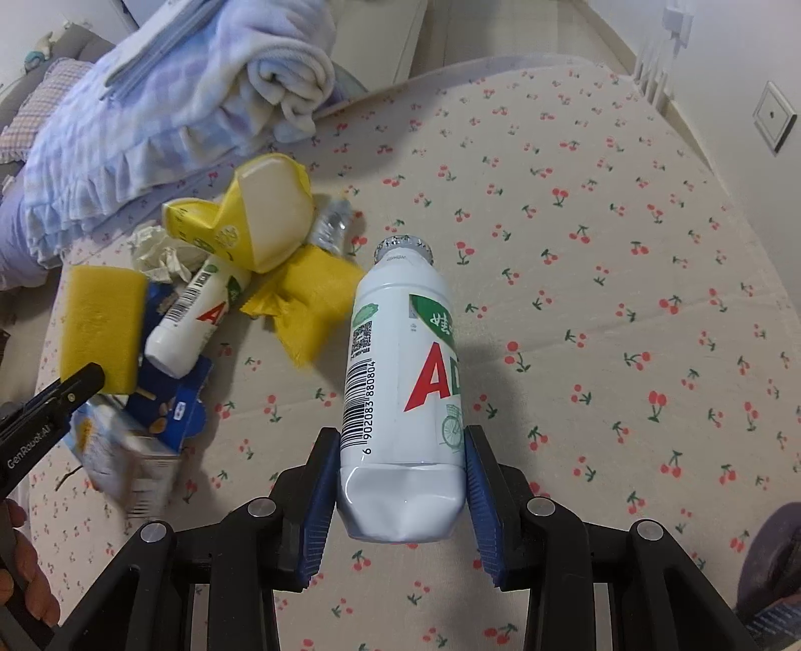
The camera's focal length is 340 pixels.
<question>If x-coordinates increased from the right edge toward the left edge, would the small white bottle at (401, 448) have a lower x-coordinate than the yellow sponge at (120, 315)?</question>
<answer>yes</answer>
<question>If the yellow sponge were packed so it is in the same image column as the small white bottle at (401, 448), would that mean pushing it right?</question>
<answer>yes</answer>
